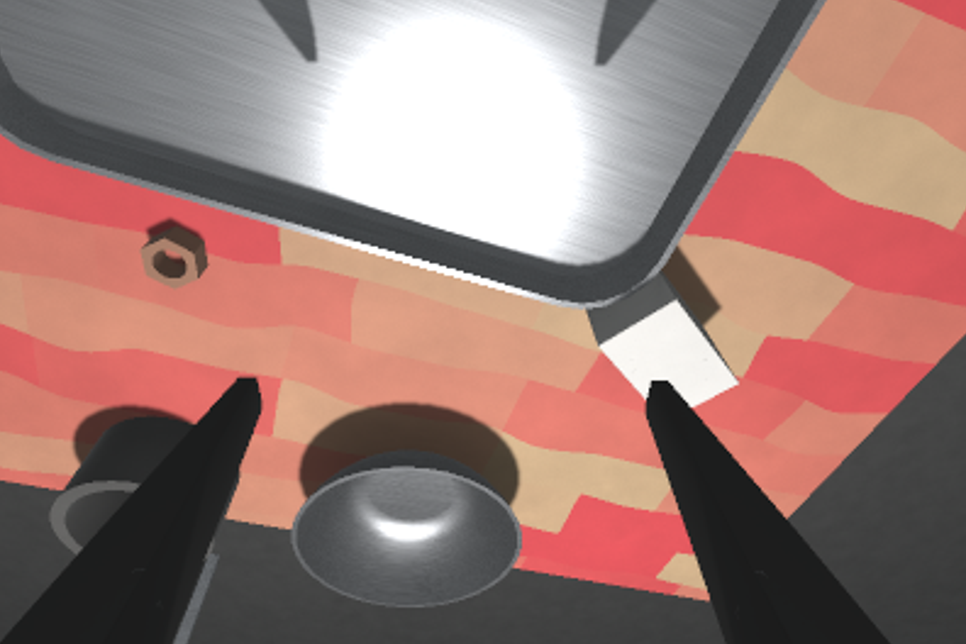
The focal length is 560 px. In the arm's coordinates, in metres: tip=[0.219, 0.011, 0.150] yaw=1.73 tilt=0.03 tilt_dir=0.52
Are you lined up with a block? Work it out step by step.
Block: pixel (662, 342)
Where the gripper would land: (455, 182)
Offset right in the picture ~ 0.098 m
Offset up in the picture ~ -0.062 m
Picture right, in the arm's axes = (cos(yaw), sin(yaw)) = (cos(1.73), sin(1.73)) = (-0.159, 0.987)
Picture up, in the arm's axes = (-sin(yaw), cos(yaw)) = (-0.987, -0.159)
Move = offset right * picture right + offset up * picture up = 0.098 * (-0.159, 0.987) + (-0.062) * (-0.987, -0.159) = (0.046, 0.107) m
Target = tip + move = (0.219, 0.011) + (0.046, 0.107) = (0.265, 0.118) m
Distance to move = sqrt(0.046**2 + 0.107**2) = 0.116 m
Lined up (within 0.02 m)? 0.116 >= 0.02, so no
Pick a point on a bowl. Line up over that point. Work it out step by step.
Bowl: pixel (406, 530)
Where the gripper would land: (455, 182)
Offset right in the picture ~ -0.033 m
Offset up in the picture ~ -0.267 m
Picture right, in the arm's axes = (cos(yaw), sin(yaw)) = (cos(1.73), sin(1.73)) = (-0.159, 0.987)
Picture up, in the arm's axes = (-sin(yaw), cos(yaw)) = (-0.987, -0.159)
Move = offset right * picture right + offset up * picture up = -0.033 * (-0.159, 0.987) + (-0.267) * (-0.987, -0.159) = (0.269, 0.010) m
Target = tip + move = (0.219, 0.011) + (0.269, 0.010) = (0.488, 0.021) m
Distance to move = sqrt(0.269**2 + 0.010**2) = 0.269 m
Lined up before the move (within 0.02 m)? 0.269 >= 0.02, so no
